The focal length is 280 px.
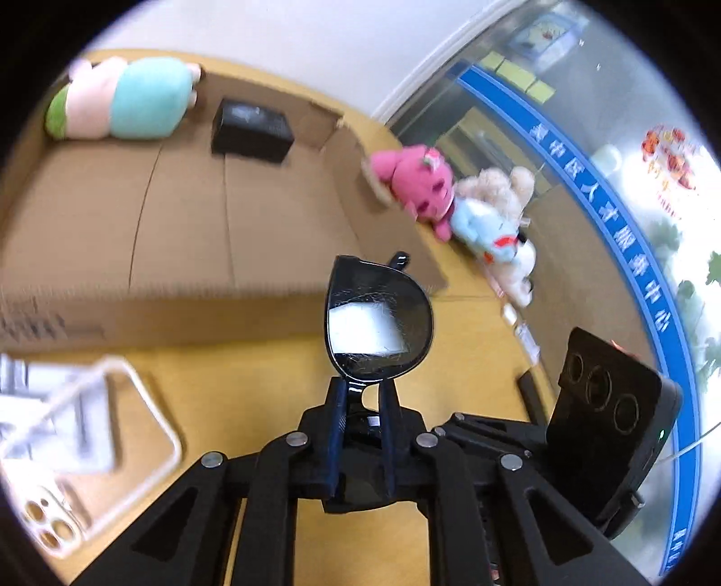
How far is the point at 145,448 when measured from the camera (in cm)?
11.5

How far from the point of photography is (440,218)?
1.665 ft

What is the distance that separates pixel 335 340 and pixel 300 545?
0.152m

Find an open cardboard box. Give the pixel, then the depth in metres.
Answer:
(180, 225), 0.194 metres

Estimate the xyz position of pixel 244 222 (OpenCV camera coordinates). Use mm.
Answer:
(-113, -86, 241)

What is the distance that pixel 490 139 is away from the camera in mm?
671

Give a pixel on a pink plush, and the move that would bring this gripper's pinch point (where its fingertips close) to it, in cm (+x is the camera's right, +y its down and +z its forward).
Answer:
(418,185), offset (10.2, -25.8, 31.6)

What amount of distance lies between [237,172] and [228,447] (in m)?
0.277

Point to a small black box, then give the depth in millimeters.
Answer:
(253, 131), 252 millimeters

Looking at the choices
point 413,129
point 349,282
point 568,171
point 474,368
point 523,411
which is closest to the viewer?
point 349,282

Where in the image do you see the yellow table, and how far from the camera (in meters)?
[253,374], 0.189 meters

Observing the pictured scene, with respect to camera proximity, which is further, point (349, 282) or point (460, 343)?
point (460, 343)

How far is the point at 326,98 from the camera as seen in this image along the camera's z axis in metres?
0.666

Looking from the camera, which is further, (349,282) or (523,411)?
(523,411)

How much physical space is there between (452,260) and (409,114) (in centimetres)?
69.9

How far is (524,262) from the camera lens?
21.12 inches

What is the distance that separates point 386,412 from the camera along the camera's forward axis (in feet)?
0.328

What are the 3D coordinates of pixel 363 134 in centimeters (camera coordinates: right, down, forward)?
(0.7, -48.2, 64.5)

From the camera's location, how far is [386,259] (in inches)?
12.14

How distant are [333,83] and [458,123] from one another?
434 mm

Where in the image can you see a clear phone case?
[85, 446]

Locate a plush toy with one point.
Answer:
[126,97]

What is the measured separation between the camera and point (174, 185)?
0.205m
